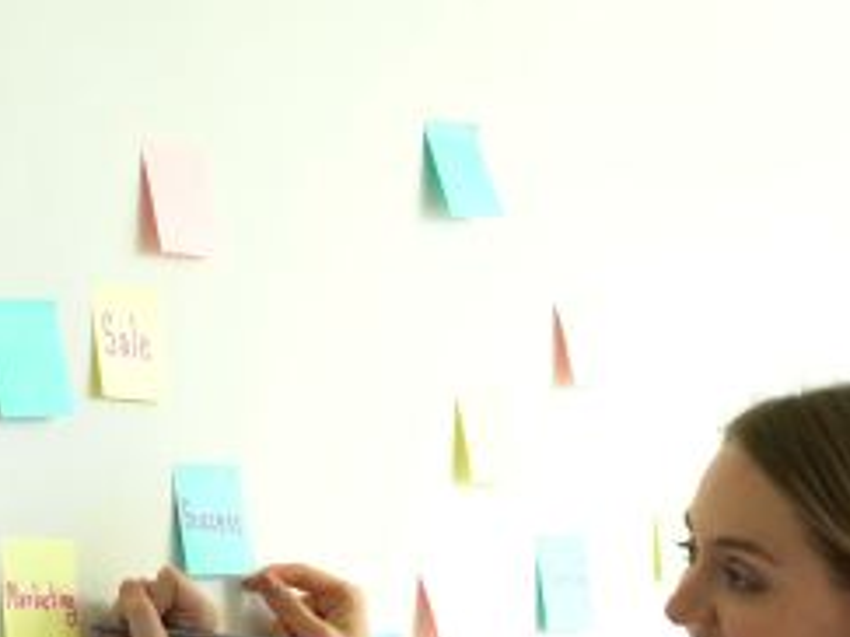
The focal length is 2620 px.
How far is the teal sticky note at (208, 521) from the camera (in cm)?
199.5
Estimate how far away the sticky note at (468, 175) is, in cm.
221.3
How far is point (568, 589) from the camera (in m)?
2.340
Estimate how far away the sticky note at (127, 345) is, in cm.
193.4
